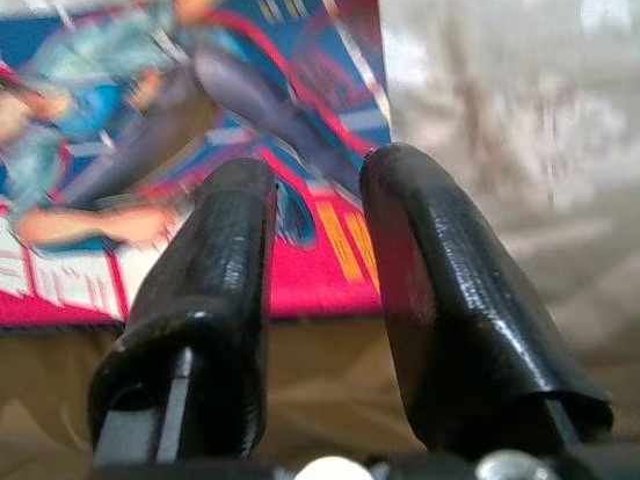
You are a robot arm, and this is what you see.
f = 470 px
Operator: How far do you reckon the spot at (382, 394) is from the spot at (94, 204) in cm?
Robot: 13.4
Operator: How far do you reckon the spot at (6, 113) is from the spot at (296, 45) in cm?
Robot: 13.2
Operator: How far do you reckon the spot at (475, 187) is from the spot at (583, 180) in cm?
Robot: 4.1
